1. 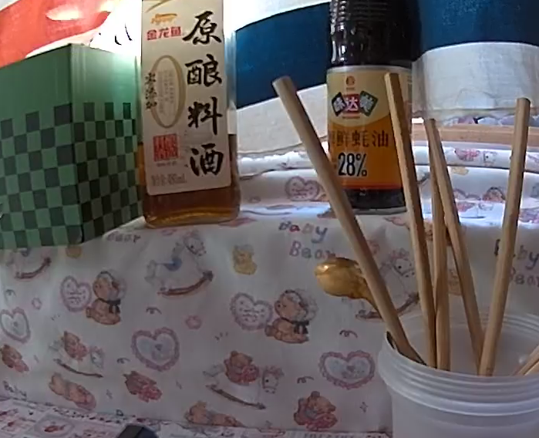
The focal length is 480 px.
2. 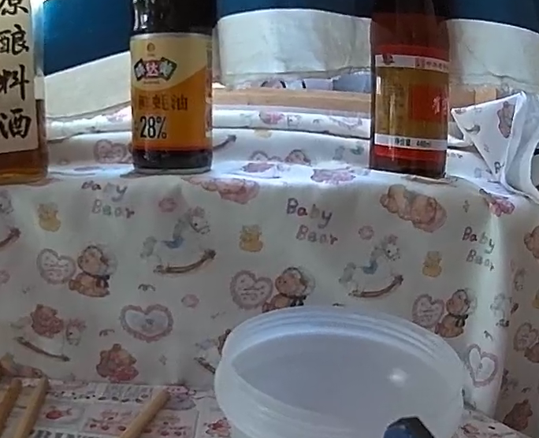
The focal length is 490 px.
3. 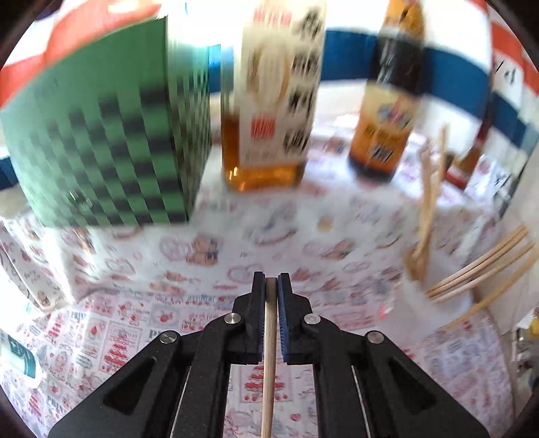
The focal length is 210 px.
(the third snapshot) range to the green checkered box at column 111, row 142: 7 centimetres
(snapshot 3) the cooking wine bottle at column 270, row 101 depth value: 11 centimetres
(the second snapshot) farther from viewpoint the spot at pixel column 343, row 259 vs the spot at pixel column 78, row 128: the spot at pixel column 78, row 128
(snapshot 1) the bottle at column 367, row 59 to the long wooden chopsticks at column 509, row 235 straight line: 15 centimetres
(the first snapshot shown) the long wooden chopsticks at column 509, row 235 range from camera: 20 centimetres
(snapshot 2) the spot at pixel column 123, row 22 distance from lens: 34 centimetres
